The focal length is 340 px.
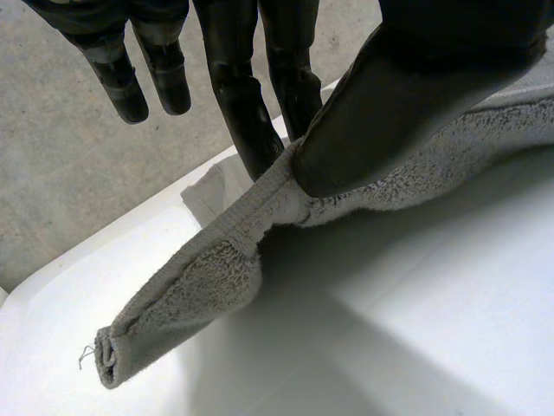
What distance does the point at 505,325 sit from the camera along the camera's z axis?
0.415 ft

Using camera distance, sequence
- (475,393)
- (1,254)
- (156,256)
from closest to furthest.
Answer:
1. (475,393)
2. (156,256)
3. (1,254)

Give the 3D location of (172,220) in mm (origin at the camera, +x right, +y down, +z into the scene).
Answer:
(-132, 12, 425)

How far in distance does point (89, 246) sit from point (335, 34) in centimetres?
64.3

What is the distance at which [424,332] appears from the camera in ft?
0.45

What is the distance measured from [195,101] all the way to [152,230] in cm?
31.3

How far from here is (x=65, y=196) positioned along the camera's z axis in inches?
22.65

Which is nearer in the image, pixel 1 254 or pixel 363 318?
pixel 363 318

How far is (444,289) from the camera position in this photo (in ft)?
0.49

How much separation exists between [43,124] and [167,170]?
0.20m

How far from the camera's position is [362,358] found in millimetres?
140

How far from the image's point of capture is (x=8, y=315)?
0.44m

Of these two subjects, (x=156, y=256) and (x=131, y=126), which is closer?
(x=156, y=256)

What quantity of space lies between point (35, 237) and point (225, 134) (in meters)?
0.38

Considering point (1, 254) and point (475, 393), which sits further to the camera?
point (1, 254)

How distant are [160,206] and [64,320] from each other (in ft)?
0.80

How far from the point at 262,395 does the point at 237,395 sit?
0.045ft

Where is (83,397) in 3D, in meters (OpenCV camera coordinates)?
(-0.121, 0.116, 0.210)

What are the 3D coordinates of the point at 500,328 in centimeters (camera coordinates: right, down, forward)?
(8.4, 4.4, 12.6)

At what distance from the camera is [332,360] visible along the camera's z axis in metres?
0.15

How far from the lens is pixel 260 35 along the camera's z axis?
663 millimetres

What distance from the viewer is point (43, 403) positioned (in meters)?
0.23

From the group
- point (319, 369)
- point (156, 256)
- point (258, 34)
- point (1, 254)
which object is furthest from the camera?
point (258, 34)
